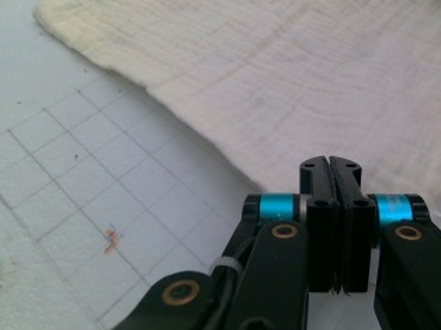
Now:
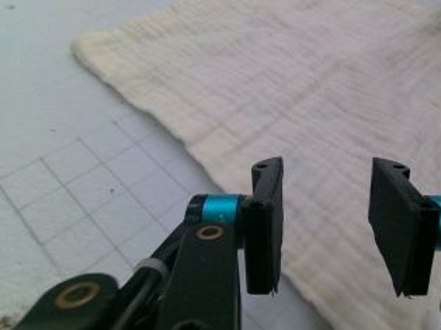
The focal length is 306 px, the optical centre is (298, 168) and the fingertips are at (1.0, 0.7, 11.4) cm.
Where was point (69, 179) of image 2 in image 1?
[35, 148]
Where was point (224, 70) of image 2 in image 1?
[187, 25]
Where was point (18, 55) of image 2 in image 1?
out of view
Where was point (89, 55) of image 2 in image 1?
[52, 21]
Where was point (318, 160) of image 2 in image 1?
[281, 99]
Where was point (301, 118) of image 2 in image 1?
[265, 64]
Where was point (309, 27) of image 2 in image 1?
out of view
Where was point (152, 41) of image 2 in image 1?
[113, 2]
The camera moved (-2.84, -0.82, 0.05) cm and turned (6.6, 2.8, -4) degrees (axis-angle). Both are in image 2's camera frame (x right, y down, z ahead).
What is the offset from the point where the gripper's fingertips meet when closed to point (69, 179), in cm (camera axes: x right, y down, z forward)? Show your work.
In image 1: (35, 148)
Lens distortion: small
Corrected for the turn = (35, 148) rotated by (-6.6, -2.8, 4) degrees = (10, 164)
Disparity in x = 10 - 69 = -59 px
Pixels from centre = 10 - 298 = -288 px
Depth = (focal length * move right - pixels from centre * move ahead) / disparity = (306 * (-2.84) - (-288) * 0.05) / (-59) = (-869.04 - (-14.4)) / (-59) = -854.64 / (-59) = 14.5 cm
Right of the camera ≈ -11.0 cm
Down from the camera ≈ 0.5 cm
From the fingertips = (right, down, depth) - fingertips = (-11.0, 0.5, 14.5) - (1.0, 0.7, 11.4) = (-12.0, -0.2, 3.1) cm
Between the fingers? no
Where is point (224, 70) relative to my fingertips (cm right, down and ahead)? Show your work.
In image 1: (187, 25)
Lens distortion: small
Corrected for the turn = (187, 25) rotated by (-6.6, -2.8, 4) degrees = (184, 56)
Disparity in x = 184 - 224 = -40 px
Pixels from centre = 184 - 298 = -114 px
Depth = (focal length * move right - pixels from centre * move ahead) / disparity = (306 * (-2.84) - (-114) * 0.05) / (-40) = (-869.04 - (-5.7)) / (-40) = -863.34 / (-40) = 21.6 cm
Right of the camera = (x - centre x) * depth / focal length = (224 - 298) * 21.6 / 306 = -5.2 cm
Down from the camera = (y - centre y) * depth / focal length = (70 - 168) * 21.6 / 306 = -6.9 cm
From the fingertips = (right, down, depth) - fingertips = (-5.2, -6.9, 21.6) - (1.0, 0.7, 11.4) = (-6.2, -7.6, 10.2) cm
Between the fingers? no
